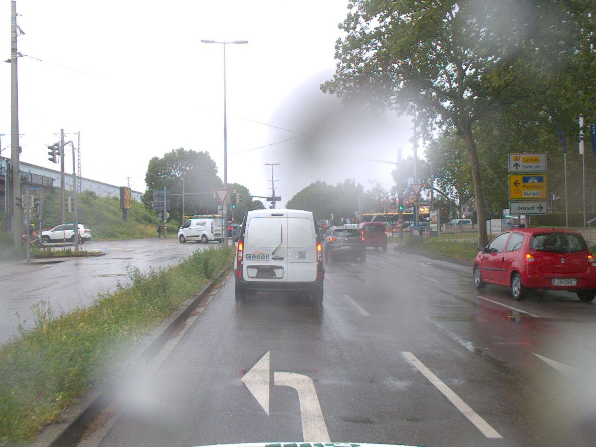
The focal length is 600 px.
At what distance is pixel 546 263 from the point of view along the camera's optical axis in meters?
12.1

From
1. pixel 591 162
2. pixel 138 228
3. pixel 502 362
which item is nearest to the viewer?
pixel 502 362

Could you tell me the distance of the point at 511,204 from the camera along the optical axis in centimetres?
2306

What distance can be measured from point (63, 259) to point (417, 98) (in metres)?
19.8

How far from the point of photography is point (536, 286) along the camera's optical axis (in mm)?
12116

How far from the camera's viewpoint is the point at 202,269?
12848 mm

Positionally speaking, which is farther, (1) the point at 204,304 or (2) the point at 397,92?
(2) the point at 397,92

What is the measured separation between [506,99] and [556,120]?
227 cm

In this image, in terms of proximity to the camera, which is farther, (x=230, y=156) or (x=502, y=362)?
(x=230, y=156)

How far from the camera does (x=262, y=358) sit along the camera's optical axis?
1086 centimetres

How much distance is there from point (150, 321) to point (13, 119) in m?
28.3

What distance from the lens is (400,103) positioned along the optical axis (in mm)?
33229

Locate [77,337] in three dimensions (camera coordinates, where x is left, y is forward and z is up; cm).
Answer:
(223, 605, -110)

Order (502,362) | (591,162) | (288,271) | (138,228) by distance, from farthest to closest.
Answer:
(138,228) → (591,162) → (502,362) → (288,271)

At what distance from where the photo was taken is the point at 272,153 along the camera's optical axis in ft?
36.2

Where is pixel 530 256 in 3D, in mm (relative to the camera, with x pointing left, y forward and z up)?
(-4741, 12407, -649)

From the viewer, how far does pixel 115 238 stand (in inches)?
2740

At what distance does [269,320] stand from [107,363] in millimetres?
5511

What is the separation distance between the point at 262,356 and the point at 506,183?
1573 cm

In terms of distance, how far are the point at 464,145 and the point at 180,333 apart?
1805 centimetres

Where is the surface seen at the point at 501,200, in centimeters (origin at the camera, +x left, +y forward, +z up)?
(-791, 2360, 86)

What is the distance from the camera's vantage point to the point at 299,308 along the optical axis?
11.1m

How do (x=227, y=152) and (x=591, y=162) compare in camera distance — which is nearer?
(x=227, y=152)
